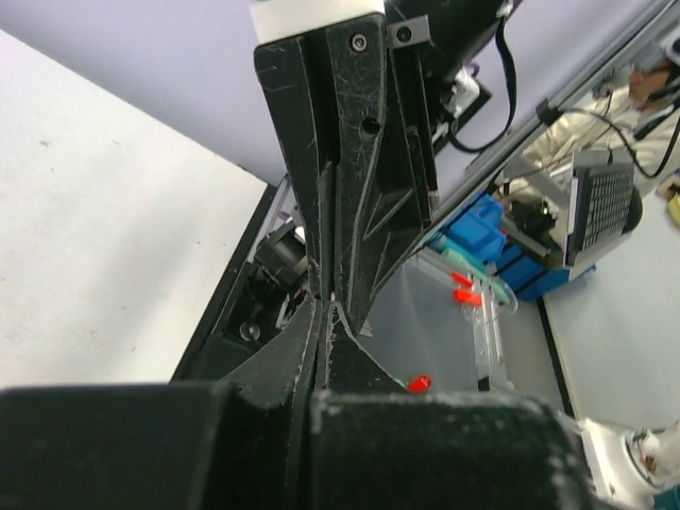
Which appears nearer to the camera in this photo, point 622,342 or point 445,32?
point 445,32

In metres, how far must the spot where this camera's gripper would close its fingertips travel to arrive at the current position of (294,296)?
0.524

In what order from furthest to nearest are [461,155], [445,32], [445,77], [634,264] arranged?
[634,264], [461,155], [445,77], [445,32]

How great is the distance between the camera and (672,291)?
2.096 metres

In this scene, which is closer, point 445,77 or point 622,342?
point 445,77

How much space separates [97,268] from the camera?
54.4cm

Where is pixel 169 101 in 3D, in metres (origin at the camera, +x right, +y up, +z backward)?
(-0.323, 0.304, -0.795)

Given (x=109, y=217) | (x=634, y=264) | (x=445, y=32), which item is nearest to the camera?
(x=445, y=32)

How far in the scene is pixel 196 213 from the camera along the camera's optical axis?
686mm

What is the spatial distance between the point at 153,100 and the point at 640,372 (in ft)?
7.875

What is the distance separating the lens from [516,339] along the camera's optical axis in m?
2.448

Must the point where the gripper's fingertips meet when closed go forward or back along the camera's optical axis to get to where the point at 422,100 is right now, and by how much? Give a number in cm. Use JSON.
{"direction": "forward", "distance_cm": 4.2}

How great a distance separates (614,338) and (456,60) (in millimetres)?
2521

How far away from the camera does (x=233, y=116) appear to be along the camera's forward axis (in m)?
0.796

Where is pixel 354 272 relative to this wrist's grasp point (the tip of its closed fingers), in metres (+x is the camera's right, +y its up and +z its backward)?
(0.011, 0.012, -0.008)

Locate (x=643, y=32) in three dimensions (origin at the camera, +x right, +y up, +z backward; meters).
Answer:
(0.417, 0.310, -0.564)

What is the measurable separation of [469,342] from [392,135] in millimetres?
770

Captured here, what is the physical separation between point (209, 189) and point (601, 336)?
2.383 m

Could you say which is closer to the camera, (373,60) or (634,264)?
(373,60)

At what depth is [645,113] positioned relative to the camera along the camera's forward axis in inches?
19.96

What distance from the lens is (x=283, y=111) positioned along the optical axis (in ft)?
0.572

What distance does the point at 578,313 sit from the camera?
2.512 m

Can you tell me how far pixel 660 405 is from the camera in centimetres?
191.0

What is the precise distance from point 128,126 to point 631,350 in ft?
8.068

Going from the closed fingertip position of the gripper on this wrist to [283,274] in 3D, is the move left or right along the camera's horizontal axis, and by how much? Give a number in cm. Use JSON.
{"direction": "left", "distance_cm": 6.9}

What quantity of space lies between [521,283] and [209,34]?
71.14 inches

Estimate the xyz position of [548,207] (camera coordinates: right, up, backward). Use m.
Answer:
(0.702, 0.173, -1.381)
